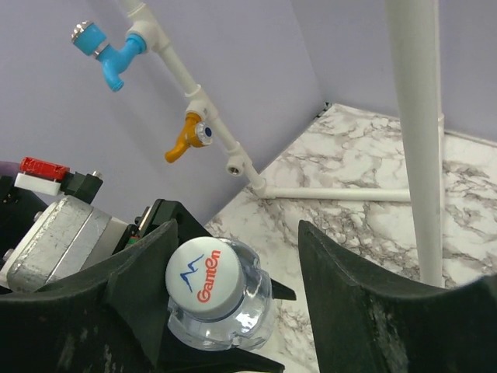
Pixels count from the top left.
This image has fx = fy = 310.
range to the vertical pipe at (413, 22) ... 17 cm.
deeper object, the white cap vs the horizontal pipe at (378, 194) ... The horizontal pipe.
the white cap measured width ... 3 cm.
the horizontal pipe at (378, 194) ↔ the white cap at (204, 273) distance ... 55 cm.
